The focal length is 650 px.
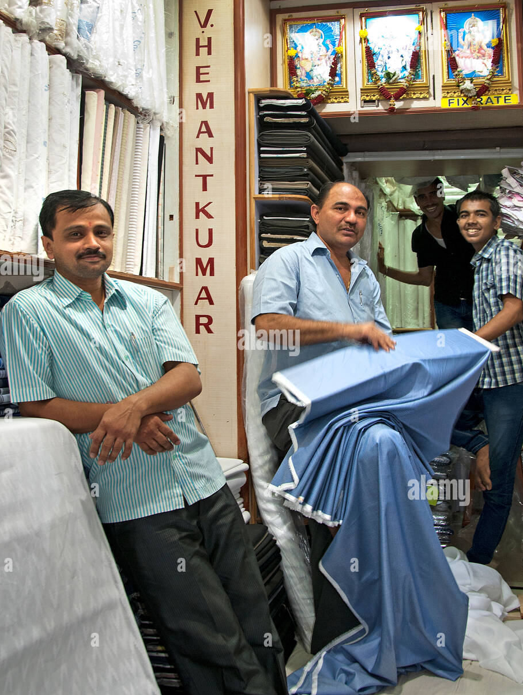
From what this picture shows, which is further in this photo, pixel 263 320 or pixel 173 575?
pixel 263 320

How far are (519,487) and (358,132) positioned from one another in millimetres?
2126

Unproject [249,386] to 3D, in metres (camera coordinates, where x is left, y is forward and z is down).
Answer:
(0.05, 2.65, 0.16)

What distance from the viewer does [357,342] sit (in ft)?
7.77

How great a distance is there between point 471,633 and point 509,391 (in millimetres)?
1174

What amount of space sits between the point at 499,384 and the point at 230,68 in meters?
1.84

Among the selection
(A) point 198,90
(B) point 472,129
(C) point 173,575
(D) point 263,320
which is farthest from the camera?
(B) point 472,129

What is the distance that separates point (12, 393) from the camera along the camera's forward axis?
1544 millimetres

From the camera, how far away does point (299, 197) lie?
2.92 m

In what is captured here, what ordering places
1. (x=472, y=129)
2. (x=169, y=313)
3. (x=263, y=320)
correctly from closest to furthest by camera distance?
(x=169, y=313)
(x=263, y=320)
(x=472, y=129)

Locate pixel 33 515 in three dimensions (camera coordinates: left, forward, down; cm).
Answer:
(47, 134, 35)

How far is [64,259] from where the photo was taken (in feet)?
5.70

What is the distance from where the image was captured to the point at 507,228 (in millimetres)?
3255

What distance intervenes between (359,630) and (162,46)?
232cm

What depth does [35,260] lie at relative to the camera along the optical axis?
1798mm

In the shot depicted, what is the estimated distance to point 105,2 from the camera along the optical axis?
7.23 ft

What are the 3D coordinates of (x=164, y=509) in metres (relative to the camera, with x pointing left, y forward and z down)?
(0.24, 1.64, 0.41)

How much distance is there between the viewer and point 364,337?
7.52ft

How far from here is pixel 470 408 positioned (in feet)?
10.8

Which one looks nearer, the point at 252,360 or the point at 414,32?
the point at 252,360

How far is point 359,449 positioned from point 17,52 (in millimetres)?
1489

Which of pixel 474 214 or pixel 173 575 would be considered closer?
pixel 173 575

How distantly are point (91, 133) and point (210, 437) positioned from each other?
1.30 meters
